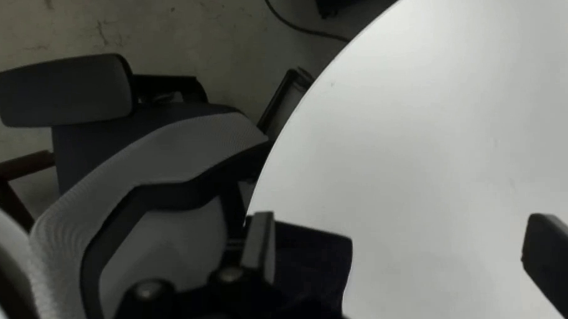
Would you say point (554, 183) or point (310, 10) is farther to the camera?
point (310, 10)

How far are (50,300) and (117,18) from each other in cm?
125.5

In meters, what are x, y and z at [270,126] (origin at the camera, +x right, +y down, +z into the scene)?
(-0.039, -0.096, 1.340)

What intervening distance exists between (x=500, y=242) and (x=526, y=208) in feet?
0.150

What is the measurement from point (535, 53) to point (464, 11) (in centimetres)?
8.3

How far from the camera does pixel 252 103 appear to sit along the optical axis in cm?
131.6

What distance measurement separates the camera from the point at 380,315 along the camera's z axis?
20.95 inches

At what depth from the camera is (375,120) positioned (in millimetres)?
499

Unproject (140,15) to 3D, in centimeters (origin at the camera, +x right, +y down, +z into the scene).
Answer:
(-40.3, -40.6, 133.4)

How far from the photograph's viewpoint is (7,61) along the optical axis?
142.5cm

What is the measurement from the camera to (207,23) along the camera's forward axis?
130.2 cm

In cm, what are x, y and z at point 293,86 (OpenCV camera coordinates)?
(3.0, -20.6, 130.4)

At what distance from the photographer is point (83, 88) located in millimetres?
699

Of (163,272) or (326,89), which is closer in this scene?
(163,272)

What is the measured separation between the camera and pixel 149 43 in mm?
1342

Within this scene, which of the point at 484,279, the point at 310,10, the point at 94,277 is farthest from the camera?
the point at 310,10

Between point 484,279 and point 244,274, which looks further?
point 484,279

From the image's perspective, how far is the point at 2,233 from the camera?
980 millimetres

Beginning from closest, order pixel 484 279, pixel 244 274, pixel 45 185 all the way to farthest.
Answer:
pixel 244 274 < pixel 484 279 < pixel 45 185

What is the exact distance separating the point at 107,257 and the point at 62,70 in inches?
19.03

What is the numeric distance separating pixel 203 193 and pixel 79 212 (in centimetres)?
23.0

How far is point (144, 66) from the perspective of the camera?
1.357 meters

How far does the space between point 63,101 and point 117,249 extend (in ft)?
1.498
